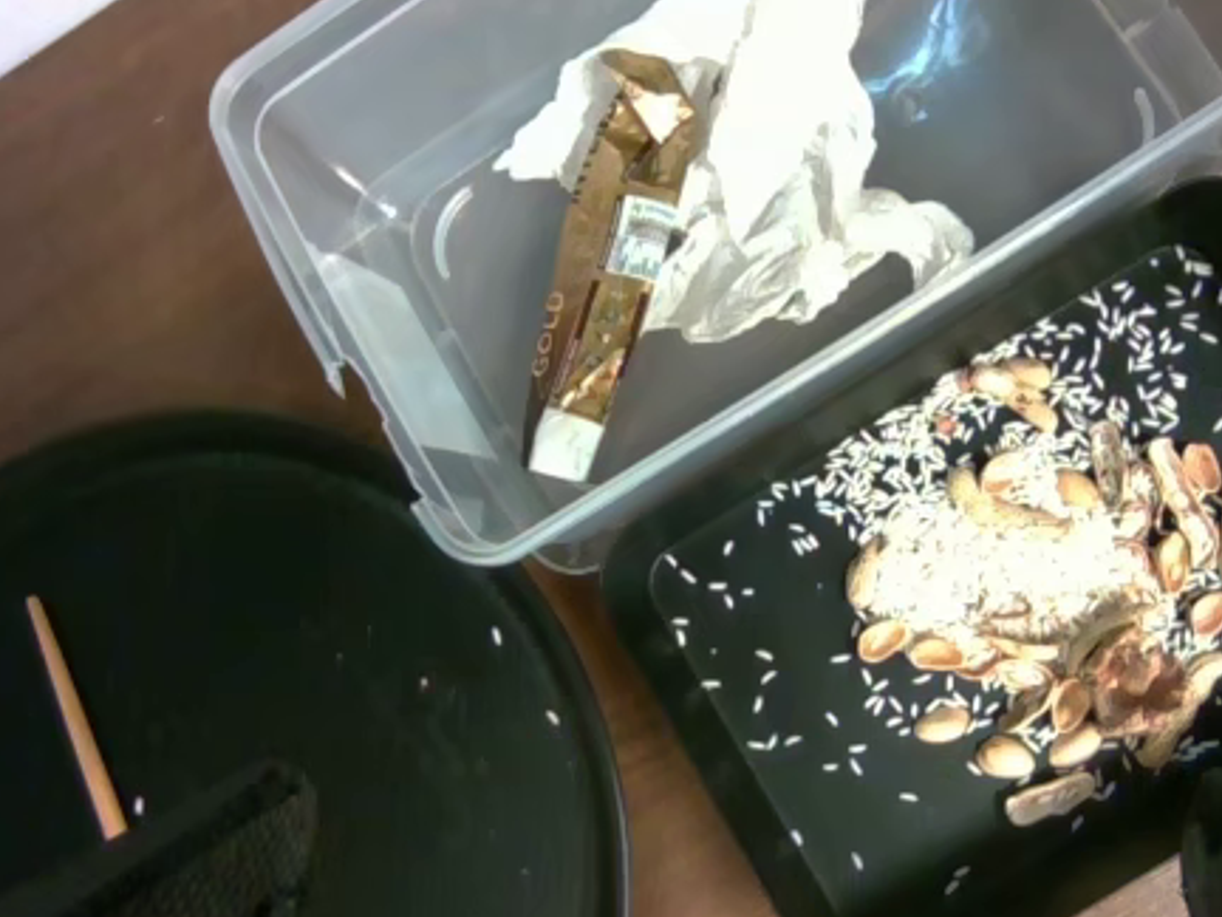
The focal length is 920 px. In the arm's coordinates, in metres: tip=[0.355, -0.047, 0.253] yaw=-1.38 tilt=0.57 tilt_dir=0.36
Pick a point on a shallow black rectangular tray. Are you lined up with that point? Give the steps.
Shallow black rectangular tray: at (917, 887)
Spot straight below the gripper: (822, 657)
Gap right in the image ≈ 0.035 m
Gap up in the image ≈ -0.084 m
Image right, in the arm's axes = (cos(yaw), sin(yaw)) = (cos(-1.38), sin(-1.38)) = (0.190, -0.982)
Image up, in the arm's axes = (-sin(yaw), cos(yaw)) = (0.982, 0.190)
Move = gap right × image right + gap up × image up = 0.035 × (0.190, -0.982) + (-0.084) × (0.982, 0.190) = (-0.076, -0.050) m
Goal = tip + move = (0.355, -0.047) + (-0.076, -0.050) = (0.279, -0.097) m
Length of the move = √((-0.076)² + (-0.050)²) = 0.091 m
Lined up (within 0.02 m)? 0.091 ≥ 0.02, so no
